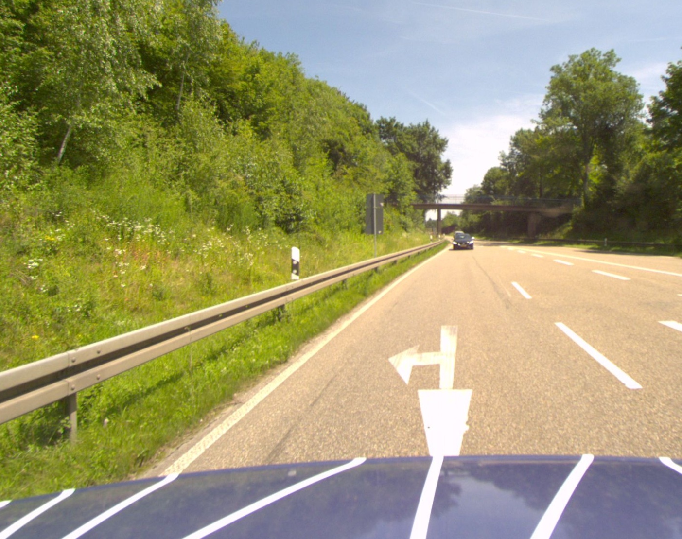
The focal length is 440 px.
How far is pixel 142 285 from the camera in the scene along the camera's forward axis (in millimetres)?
9023

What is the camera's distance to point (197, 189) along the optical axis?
16520mm

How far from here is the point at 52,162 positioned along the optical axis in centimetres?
1326

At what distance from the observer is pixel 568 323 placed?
7.21m

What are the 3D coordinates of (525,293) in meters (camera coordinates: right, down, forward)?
(4.86, 0.64, 10.84)

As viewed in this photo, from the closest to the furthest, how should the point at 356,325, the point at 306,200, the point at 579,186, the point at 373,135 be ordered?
the point at 356,325
the point at 306,200
the point at 579,186
the point at 373,135

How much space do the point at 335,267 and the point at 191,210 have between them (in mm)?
6950

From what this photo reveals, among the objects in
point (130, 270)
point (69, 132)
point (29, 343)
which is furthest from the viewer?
point (69, 132)

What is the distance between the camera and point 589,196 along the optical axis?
148ft

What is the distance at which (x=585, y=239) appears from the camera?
38.6 metres

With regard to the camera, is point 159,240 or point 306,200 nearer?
point 159,240

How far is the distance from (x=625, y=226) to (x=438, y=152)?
3936 cm

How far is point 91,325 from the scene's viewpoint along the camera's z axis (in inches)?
302

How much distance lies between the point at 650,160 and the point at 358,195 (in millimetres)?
24833

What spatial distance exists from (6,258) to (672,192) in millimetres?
38104

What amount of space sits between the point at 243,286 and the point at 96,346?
581cm

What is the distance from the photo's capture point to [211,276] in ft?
37.2

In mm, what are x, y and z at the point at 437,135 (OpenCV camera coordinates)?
(16990, -22994, 72955)

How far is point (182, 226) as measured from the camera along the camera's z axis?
47.1ft

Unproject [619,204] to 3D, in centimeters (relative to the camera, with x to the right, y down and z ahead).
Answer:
(2674, -610, 3744)

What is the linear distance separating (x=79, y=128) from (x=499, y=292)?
11014 mm

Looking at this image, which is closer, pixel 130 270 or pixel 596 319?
pixel 596 319
